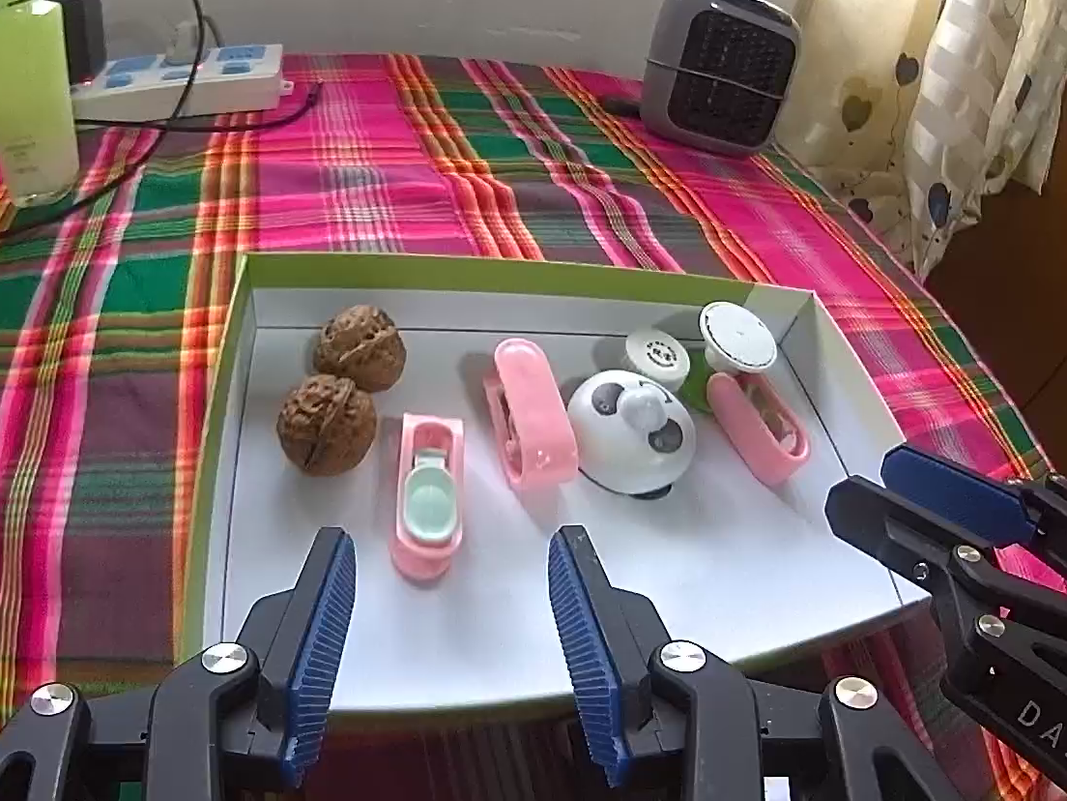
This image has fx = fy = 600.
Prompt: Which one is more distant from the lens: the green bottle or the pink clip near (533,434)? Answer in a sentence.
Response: It would be the green bottle.

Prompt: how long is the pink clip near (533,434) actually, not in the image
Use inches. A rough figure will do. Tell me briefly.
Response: Roughly 2 in.

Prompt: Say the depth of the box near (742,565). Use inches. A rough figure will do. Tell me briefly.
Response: Depth: 7 in.

